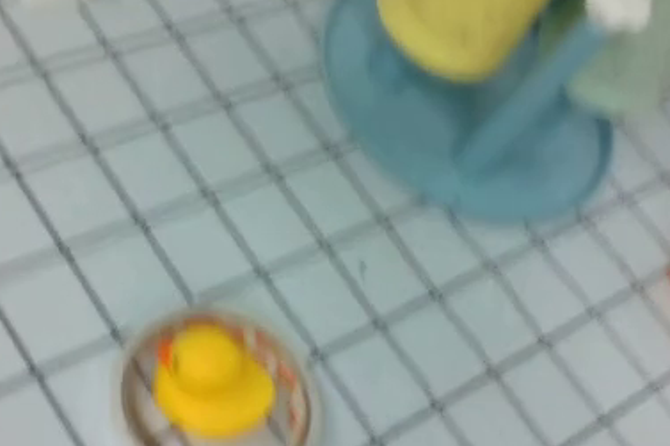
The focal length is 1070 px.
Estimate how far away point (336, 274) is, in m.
0.527
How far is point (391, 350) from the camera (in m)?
0.517
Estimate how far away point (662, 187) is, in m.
0.648
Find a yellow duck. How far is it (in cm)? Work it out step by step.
Position in the image: (212, 390)
Edge pixels: (165, 343), (252, 430)
Span in pixels = sqrt((252 - 165)**2 + (430 - 343)**2) = 123 px
Physical span ~ 5.1 cm
Depth = focal length * physical span / span in pixels = 1070 * 5.1 / 123 = 44.4 cm
